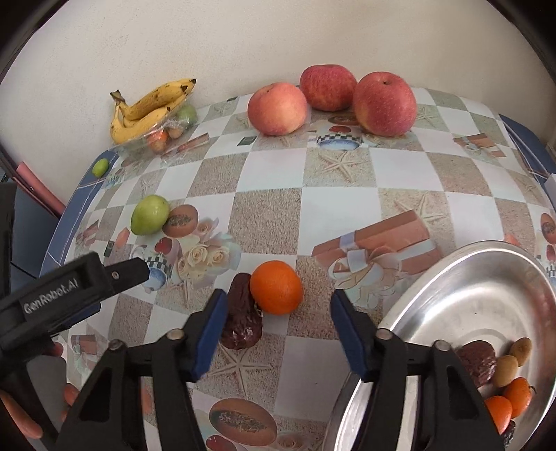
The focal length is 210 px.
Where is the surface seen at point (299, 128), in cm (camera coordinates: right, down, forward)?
(2.9, -14.1, 24.7)

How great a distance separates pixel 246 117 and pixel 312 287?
0.281 meters

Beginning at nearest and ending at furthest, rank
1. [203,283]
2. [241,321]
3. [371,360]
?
[371,360] → [241,321] → [203,283]

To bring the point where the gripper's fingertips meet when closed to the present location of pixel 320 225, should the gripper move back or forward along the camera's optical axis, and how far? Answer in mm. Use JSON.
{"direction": "forward", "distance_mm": 41}

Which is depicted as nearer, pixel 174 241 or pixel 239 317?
pixel 239 317

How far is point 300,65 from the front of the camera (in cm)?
27.6

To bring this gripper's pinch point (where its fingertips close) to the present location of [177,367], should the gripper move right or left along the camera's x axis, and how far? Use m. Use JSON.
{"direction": "left", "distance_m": 0.036}

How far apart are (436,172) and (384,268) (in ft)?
0.391

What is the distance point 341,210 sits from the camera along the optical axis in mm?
170

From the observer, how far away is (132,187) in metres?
0.287

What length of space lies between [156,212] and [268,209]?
0.120 metres

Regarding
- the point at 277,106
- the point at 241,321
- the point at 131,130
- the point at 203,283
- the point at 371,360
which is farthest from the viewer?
the point at 131,130

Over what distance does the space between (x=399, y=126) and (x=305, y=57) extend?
21.9 centimetres

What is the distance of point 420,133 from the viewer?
20.0 centimetres

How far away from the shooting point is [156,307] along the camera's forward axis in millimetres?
178

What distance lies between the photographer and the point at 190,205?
22.4 centimetres

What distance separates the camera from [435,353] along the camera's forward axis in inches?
2.23

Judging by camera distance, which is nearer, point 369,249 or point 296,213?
point 369,249

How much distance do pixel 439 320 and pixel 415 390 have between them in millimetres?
53

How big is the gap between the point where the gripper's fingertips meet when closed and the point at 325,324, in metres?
0.041

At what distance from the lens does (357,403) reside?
0.089 m

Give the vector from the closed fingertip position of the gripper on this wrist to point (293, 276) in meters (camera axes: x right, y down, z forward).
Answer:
(0.009, -0.013, 0.001)

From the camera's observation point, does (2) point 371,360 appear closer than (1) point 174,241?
Yes

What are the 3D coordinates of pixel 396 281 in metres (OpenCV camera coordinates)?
(0.087, 0.032, 0.136)

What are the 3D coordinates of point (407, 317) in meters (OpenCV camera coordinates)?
(0.077, 0.047, 0.103)

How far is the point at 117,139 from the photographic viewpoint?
295 mm

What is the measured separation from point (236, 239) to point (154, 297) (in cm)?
10.5
